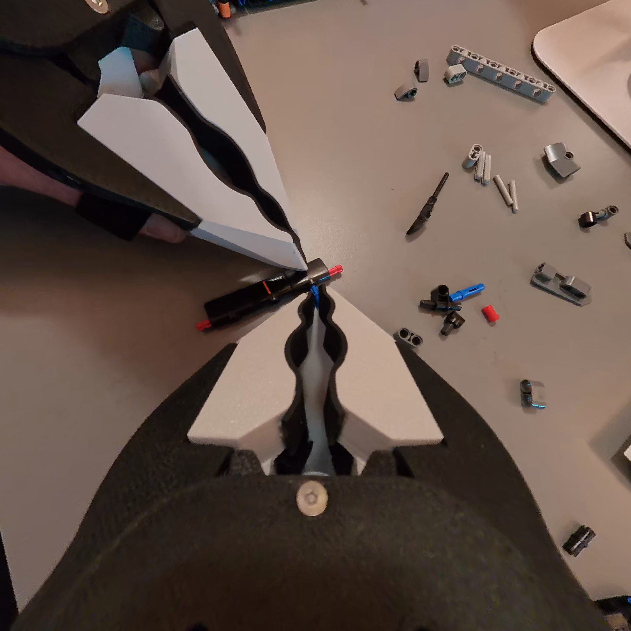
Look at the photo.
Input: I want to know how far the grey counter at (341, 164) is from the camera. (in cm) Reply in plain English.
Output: The range from the camera to the grey counter at (341, 164) is 18.4 centimetres.
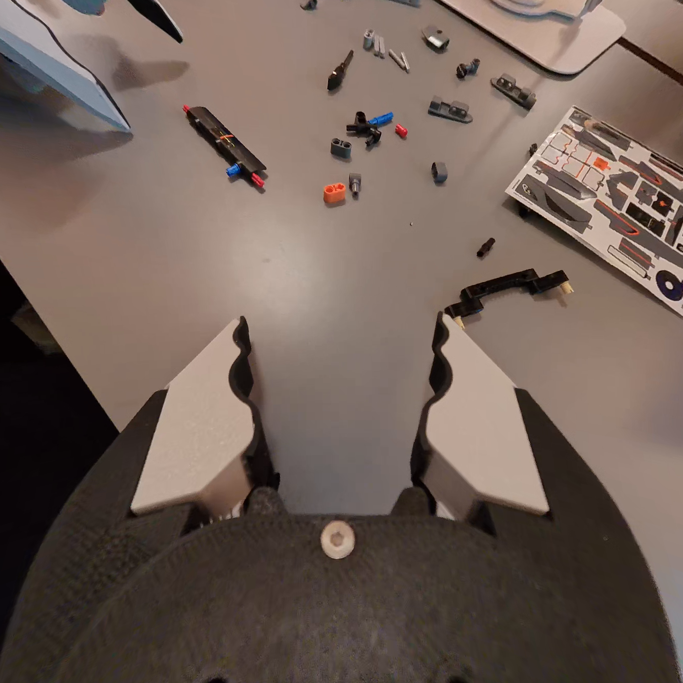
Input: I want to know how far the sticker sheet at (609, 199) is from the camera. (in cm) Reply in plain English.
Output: The range from the camera to the sticker sheet at (609, 199) is 22.2 centimetres.
